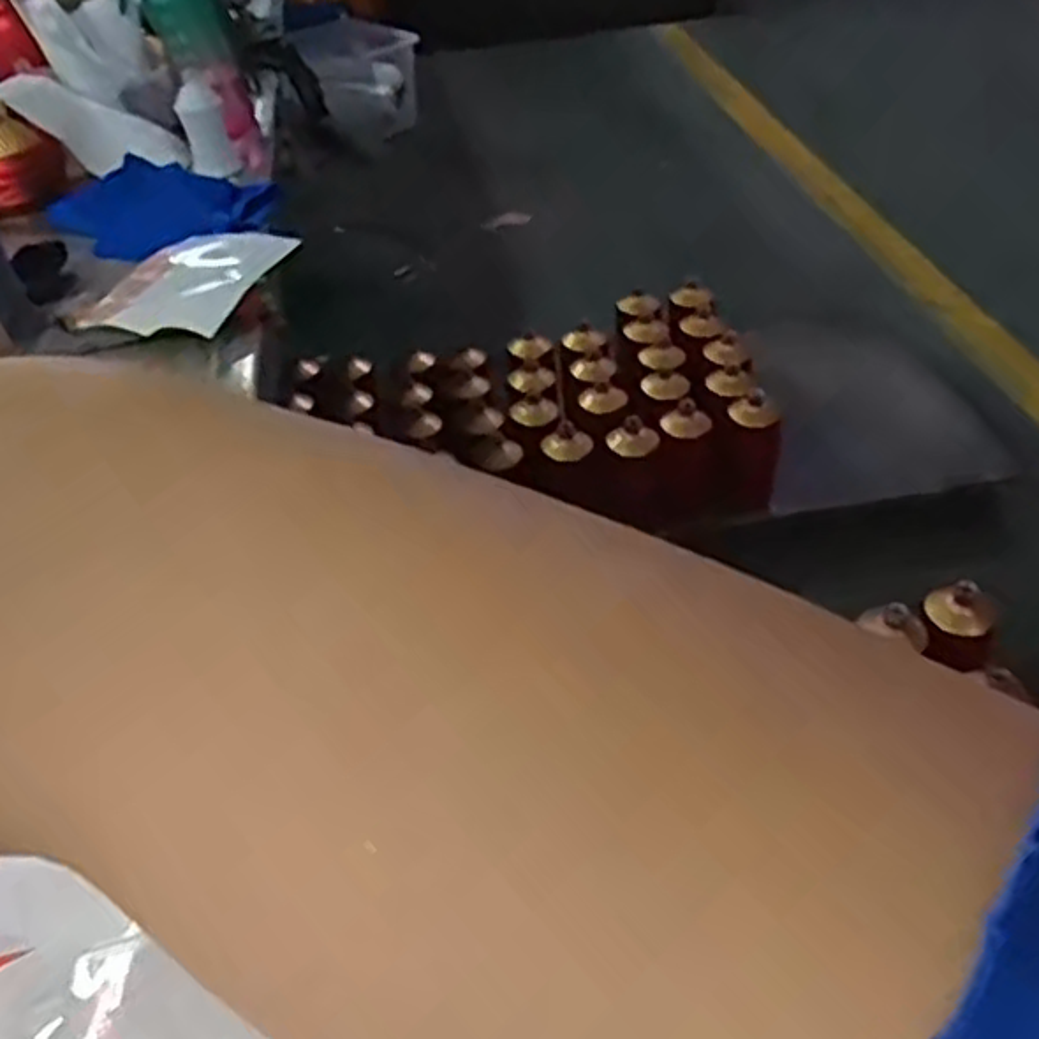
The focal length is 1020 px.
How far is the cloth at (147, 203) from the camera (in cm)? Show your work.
Edges: (70, 192), (266, 230)
Physical size: about 22.0 cm
Size in pixels = sqrt((266 - 70)^2 + (230 - 192)^2) = 200 px
Depth = focal length * physical size / size in pixels = 1020 * 22.0 / 200 = 112.2 cm
